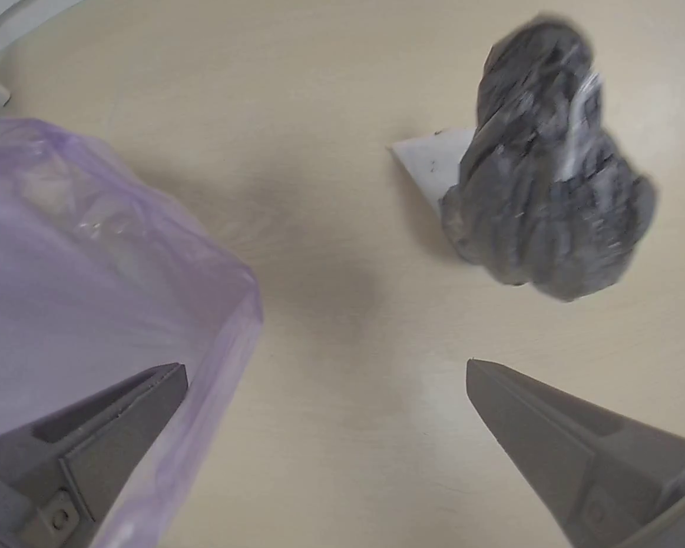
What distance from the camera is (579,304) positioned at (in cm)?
21.8

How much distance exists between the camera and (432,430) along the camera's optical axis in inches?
8.56

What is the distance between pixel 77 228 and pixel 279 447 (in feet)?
0.919

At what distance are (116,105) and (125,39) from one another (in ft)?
0.481

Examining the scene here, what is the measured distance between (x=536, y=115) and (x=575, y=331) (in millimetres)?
202

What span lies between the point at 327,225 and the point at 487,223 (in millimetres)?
139

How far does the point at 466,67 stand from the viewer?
0.249 metres

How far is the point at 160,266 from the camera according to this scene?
0.832 ft

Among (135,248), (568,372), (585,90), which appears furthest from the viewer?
(135,248)

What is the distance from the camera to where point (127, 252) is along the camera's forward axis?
0.839ft

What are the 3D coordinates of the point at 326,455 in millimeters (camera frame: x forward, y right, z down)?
(221, -11, 139)

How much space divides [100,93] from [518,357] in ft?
1.813

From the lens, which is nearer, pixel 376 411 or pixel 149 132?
pixel 376 411

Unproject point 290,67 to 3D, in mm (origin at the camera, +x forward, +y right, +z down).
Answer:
(265, -52, -210)

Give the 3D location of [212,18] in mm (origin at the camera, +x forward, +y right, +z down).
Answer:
(288, -170, -328)

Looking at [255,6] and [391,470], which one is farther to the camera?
[255,6]

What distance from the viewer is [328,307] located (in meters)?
0.234

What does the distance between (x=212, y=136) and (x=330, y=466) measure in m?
0.307

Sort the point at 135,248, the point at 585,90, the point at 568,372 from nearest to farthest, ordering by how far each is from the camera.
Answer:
the point at 585,90 < the point at 568,372 < the point at 135,248

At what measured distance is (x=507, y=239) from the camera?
0.394 feet

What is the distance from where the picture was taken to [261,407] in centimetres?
22.9

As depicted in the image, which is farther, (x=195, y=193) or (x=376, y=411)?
(x=195, y=193)

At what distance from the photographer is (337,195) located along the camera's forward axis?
0.799ft
